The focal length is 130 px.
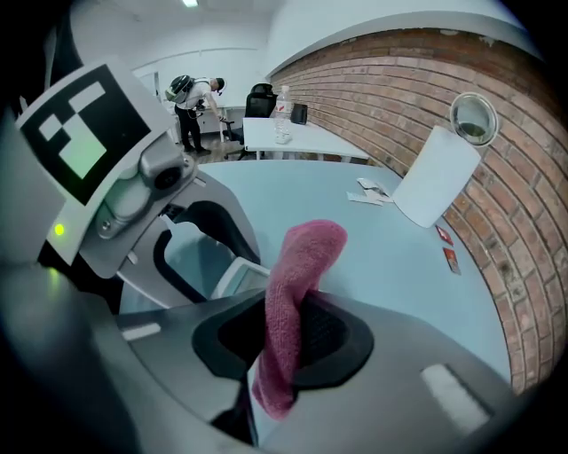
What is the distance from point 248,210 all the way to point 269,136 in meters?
0.491

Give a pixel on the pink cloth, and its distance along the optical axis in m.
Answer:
(297,292), 0.081 m

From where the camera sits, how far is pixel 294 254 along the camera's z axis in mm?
95

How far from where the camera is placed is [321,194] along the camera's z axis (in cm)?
26.5

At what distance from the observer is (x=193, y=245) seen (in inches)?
6.24

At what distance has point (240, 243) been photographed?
13.2 cm

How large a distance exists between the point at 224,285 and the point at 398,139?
765mm

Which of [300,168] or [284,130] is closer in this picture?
[300,168]

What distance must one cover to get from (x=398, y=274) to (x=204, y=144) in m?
3.552

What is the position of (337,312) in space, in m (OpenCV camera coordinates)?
(0.029, 0.050, 0.064)

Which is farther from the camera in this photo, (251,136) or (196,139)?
(196,139)

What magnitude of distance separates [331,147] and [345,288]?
0.631m

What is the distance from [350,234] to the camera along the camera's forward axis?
20.1 cm

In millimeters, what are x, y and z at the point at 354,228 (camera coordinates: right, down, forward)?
(115, 10, 212)

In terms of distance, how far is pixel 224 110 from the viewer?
92.73 inches

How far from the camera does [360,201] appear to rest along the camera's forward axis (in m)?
0.268

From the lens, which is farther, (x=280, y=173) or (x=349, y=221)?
(x=280, y=173)

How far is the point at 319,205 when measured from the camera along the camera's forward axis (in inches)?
9.49
